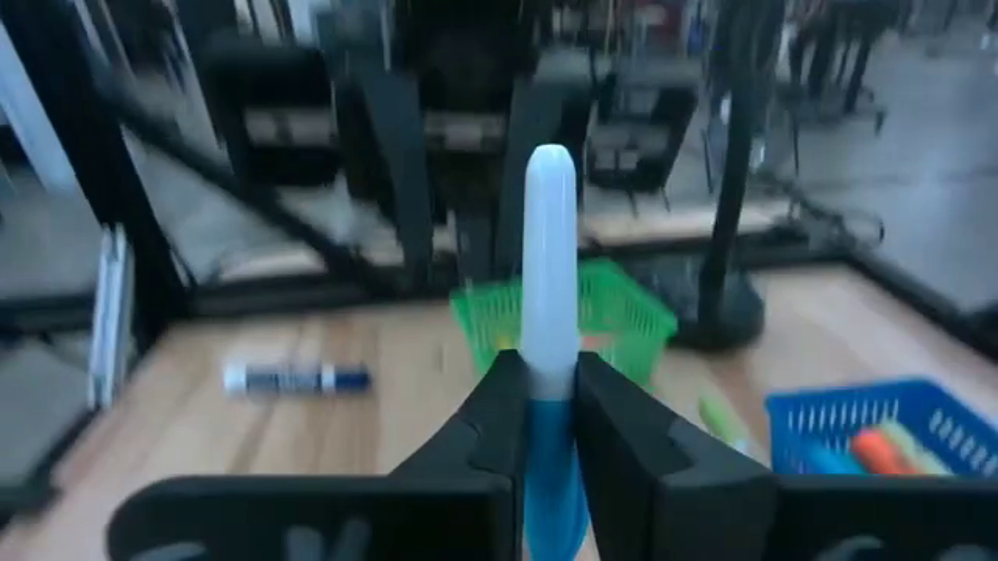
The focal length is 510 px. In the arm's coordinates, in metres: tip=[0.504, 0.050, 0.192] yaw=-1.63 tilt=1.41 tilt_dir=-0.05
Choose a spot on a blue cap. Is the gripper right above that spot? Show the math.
Blue cap: pixel (546, 404)
Going straight down, the gripper lands at: (548, 367)
Gap right in the picture ≈ -0.002 m
Gap up in the picture ≈ -0.015 m
Picture right, in the arm's axes = (cos(yaw), sin(yaw)) = (cos(-1.63), sin(-1.63)) = (-0.059, -0.998)
Picture up, in the arm's axes = (-sin(yaw), cos(yaw)) = (0.998, -0.059)
Move = gap right · picture right + gap up · picture up = -0.002 · (-0.059, -0.998) + (-0.015) · (0.998, -0.059) = (-0.015, 0.003) m
Target = tip + move = (0.504, 0.050) + (-0.015, 0.003) = (0.489, 0.053) m
Distance to move = √((-0.015)² + 0.003²) = 0.015 m
Lined up (within 0.02 m)? 0.015 < 0.02, so yes
